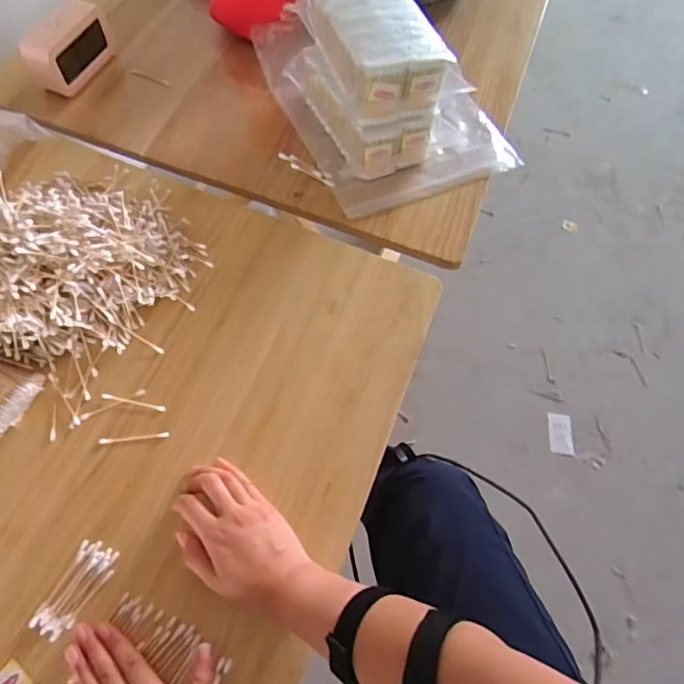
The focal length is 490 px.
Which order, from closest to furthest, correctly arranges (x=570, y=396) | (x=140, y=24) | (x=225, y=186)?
1. (x=225, y=186)
2. (x=140, y=24)
3. (x=570, y=396)

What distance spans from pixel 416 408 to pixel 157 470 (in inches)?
28.35

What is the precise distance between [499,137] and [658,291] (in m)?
0.90

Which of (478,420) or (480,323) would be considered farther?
(480,323)

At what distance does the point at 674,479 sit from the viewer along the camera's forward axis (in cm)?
115.7

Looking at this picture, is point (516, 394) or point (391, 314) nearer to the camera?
point (391, 314)

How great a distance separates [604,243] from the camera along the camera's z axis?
1.37 meters

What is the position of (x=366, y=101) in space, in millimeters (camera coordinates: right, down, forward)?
(30, -301, 613)

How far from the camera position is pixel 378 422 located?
545 millimetres

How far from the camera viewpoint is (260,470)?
1.708 ft

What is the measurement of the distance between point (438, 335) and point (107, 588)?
34.75 inches

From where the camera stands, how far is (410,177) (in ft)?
2.40

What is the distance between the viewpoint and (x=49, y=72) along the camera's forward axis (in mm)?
696

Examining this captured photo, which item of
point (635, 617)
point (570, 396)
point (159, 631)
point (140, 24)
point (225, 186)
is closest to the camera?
point (159, 631)

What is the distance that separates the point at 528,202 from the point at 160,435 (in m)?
1.27

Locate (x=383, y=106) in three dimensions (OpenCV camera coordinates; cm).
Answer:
(5.3, -29.8, 62.2)

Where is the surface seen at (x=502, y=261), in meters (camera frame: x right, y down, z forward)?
(0.424, -0.215, 1.315)

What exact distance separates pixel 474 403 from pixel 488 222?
19.98 inches

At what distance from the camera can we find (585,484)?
3.620ft

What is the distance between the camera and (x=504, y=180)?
146.8 centimetres

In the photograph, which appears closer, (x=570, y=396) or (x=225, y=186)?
(x=225, y=186)

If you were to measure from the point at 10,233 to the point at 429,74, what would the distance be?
20.18 inches

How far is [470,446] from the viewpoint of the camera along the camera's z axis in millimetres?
1113
